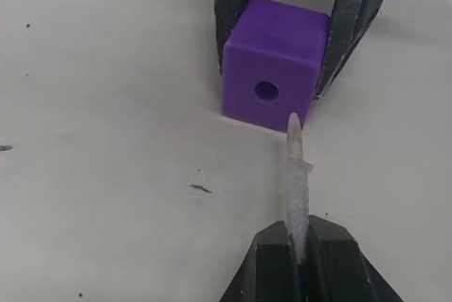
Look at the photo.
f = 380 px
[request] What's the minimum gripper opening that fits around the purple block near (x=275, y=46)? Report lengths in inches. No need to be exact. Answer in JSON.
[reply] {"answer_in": 1}
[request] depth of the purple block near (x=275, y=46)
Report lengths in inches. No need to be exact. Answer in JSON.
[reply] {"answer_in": 4}
